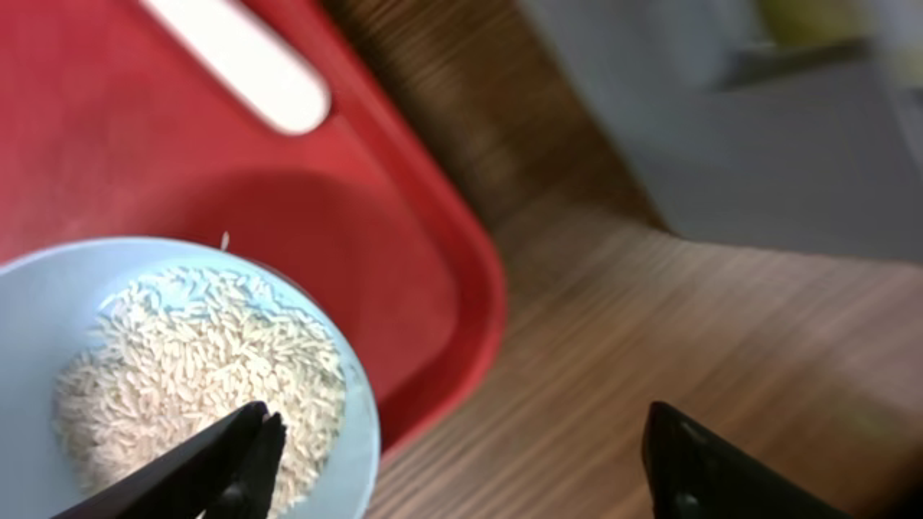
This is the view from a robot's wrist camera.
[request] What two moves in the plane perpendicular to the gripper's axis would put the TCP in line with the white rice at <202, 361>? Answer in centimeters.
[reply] Left: 8.4 centimeters, down: 2.4 centimeters.
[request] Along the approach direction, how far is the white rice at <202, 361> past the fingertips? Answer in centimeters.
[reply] 5.1 centimeters.
